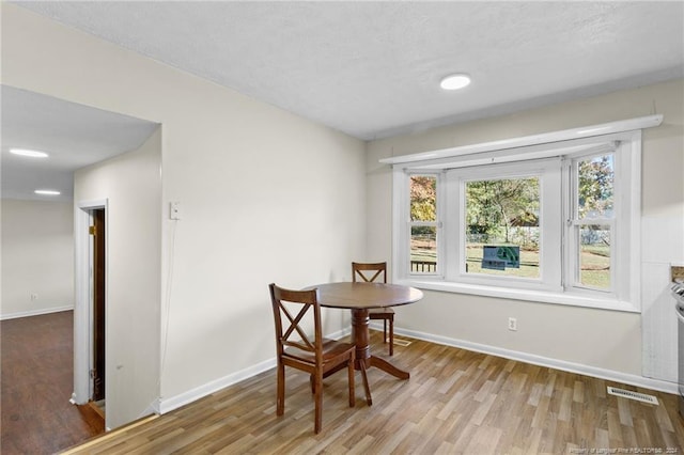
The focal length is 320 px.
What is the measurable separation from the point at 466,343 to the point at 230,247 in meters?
2.67

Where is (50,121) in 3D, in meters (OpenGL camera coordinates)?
(-1.98, 0.72, -2.18)

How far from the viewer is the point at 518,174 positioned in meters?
3.52

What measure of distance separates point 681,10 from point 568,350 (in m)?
2.61

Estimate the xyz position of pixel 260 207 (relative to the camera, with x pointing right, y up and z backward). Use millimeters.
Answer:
(-758, 183, -2977)

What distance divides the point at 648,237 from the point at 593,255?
1.67 feet

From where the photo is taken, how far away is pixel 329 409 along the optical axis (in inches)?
91.3

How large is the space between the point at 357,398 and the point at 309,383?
1.52 ft

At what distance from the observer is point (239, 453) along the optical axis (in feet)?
6.11

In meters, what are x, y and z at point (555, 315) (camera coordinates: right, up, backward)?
(2.01, -0.83, -3.02)

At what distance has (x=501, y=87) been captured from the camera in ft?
8.77

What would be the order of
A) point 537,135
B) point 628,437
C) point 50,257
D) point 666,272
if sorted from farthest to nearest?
point 50,257 → point 537,135 → point 666,272 → point 628,437

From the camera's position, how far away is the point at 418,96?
9.48 feet

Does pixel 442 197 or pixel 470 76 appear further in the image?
pixel 442 197

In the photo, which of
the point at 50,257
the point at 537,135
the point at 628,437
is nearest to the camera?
the point at 628,437

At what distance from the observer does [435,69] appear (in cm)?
238

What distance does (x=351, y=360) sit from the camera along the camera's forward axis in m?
2.37

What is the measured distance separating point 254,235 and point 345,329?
184 centimetres

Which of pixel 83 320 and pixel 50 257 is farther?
pixel 50 257

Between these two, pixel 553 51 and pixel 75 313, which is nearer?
pixel 553 51

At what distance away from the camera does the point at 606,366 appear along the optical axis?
277 cm

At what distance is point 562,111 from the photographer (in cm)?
296

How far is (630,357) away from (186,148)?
3.95 metres
